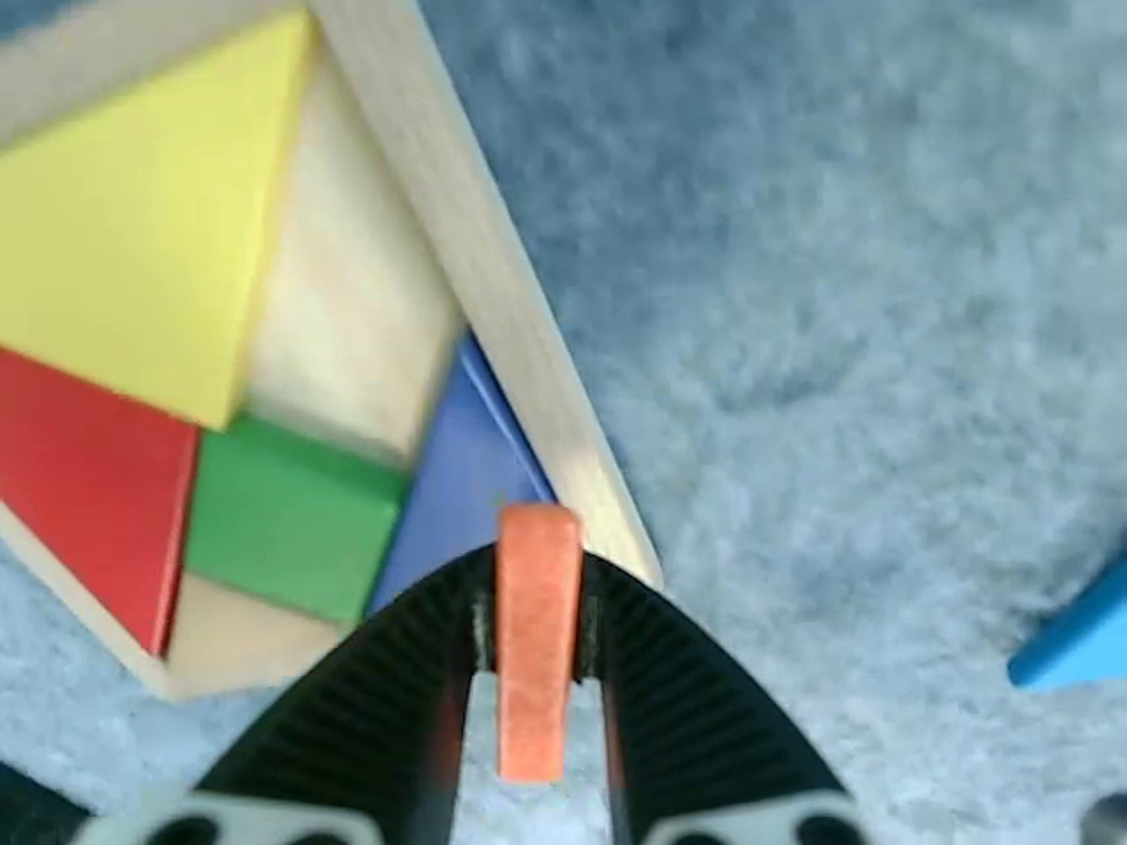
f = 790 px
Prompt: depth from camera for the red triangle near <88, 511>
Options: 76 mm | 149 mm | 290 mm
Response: 149 mm

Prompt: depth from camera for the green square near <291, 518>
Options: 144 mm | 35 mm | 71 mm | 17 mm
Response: 144 mm

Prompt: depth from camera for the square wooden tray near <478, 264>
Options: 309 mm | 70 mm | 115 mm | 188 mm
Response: 115 mm

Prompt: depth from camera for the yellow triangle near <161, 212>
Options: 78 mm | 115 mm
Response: 115 mm

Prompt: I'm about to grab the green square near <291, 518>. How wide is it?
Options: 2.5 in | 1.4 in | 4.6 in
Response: 1.4 in

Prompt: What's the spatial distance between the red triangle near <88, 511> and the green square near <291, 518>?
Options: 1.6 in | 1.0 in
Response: 1.6 in

